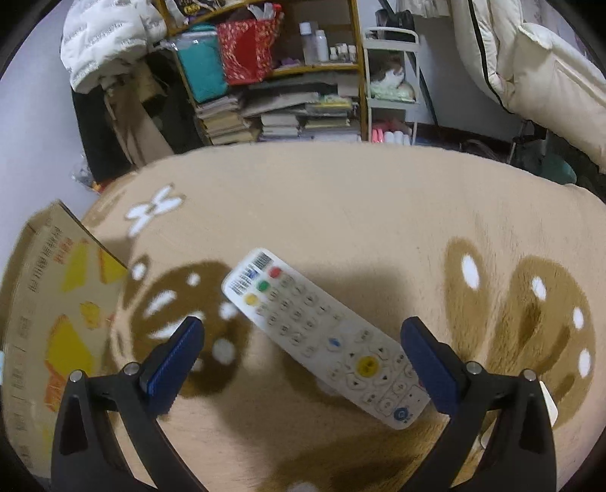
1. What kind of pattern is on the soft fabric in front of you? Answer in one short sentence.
It has brown shapes with white spots on a tan background.
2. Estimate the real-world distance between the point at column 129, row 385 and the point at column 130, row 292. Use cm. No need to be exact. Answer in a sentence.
Going straight from the point at column 129, row 385 to the point at column 130, row 292 covers 16 centimetres.
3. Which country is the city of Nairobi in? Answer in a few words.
Kenya
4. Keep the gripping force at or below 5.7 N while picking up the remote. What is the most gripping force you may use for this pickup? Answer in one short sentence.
The gripping force may be at most 5.7 N.
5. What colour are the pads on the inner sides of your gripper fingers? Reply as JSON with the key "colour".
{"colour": "blue"}
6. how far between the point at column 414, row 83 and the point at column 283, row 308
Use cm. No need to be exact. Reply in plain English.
Straight-line distance, the point at column 414, row 83 to the point at column 283, row 308: 107 centimetres.
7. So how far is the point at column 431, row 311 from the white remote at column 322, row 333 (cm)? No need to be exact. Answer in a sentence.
From the point at column 431, row 311 to the white remote at column 322, row 333 it is 7 centimetres.
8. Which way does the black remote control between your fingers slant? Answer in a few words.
The remote is white, not black; it slants down to the right.
